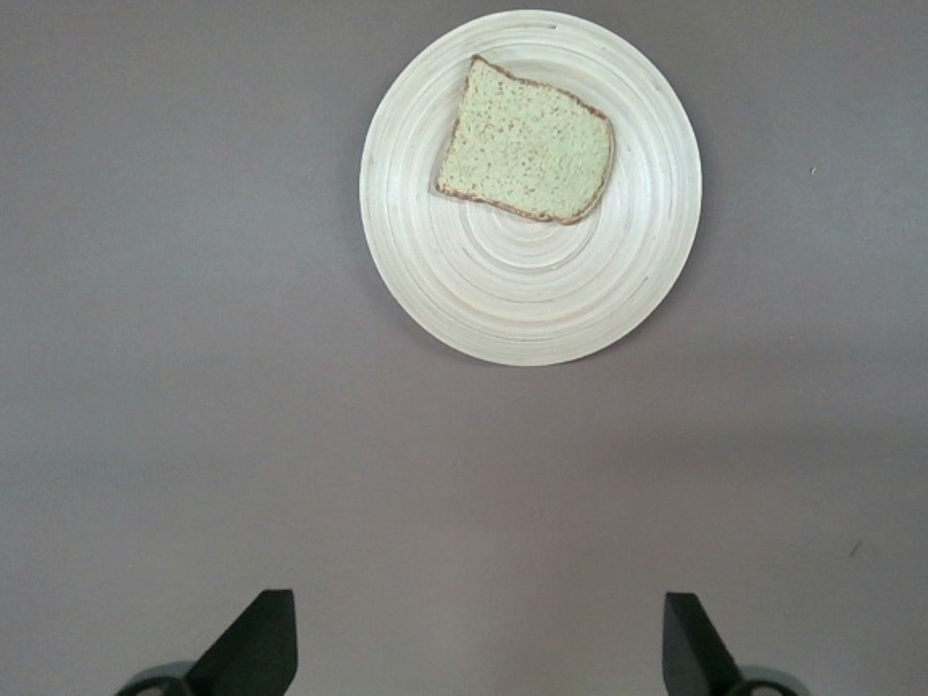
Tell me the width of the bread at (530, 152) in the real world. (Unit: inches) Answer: Something like 5.6 inches.
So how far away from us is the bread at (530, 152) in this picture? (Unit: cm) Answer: I'd say 55.3 centimeters.
